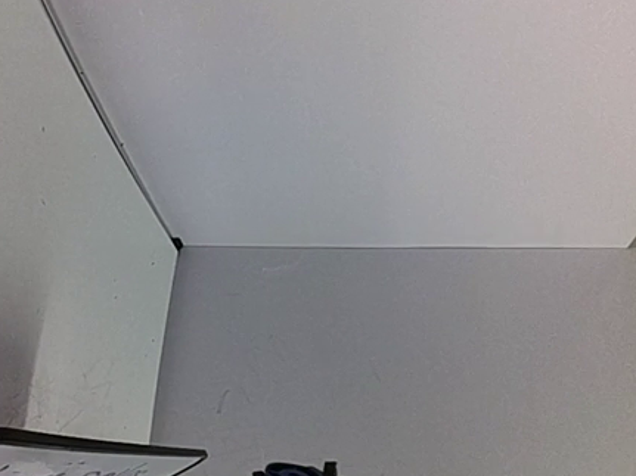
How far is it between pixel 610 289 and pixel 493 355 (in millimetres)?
295

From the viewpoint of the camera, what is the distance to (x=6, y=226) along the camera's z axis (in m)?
0.417

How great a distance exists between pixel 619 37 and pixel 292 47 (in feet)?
1.307

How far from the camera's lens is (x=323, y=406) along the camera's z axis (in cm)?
82.2

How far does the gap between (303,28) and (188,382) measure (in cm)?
61.7

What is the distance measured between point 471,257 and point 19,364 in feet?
2.618

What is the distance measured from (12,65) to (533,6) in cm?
55.3

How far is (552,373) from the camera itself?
817 millimetres

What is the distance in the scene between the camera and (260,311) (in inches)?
36.02

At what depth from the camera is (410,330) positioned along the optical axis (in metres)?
0.884

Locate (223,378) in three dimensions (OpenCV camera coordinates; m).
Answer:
(-0.165, 0.246, 0.849)

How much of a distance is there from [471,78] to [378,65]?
0.390 feet

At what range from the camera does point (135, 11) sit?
1.692ft

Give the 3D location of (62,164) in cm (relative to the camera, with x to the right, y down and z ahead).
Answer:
(-29.2, -8.5, 52.1)

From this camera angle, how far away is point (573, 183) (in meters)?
0.747

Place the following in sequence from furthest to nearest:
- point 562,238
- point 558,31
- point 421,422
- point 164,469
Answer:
1. point 562,238
2. point 421,422
3. point 558,31
4. point 164,469

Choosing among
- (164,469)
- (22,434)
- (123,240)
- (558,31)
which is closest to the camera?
(22,434)

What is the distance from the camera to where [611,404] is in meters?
0.773

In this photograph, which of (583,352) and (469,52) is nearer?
(469,52)

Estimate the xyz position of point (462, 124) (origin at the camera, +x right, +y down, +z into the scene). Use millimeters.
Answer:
(199, -156, 661)

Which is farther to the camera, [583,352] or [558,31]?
[583,352]

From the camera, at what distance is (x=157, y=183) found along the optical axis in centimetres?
80.8

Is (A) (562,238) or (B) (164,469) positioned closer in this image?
(B) (164,469)
